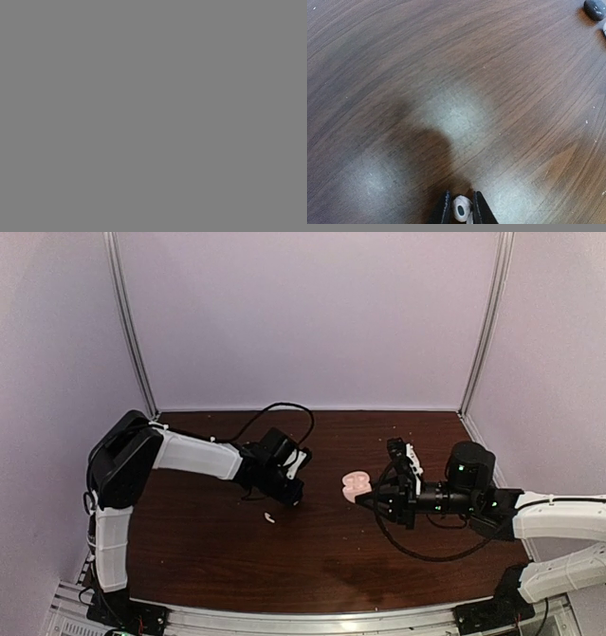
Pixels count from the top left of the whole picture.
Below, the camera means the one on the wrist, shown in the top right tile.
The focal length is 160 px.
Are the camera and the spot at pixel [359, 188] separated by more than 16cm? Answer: No
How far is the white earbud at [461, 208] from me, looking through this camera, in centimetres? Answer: 8.8cm
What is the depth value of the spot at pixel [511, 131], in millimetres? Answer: 107mm
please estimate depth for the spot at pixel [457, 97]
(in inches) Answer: 4.2in
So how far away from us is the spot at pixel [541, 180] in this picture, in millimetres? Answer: 105mm
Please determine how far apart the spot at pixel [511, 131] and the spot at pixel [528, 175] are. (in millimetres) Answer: 36mm
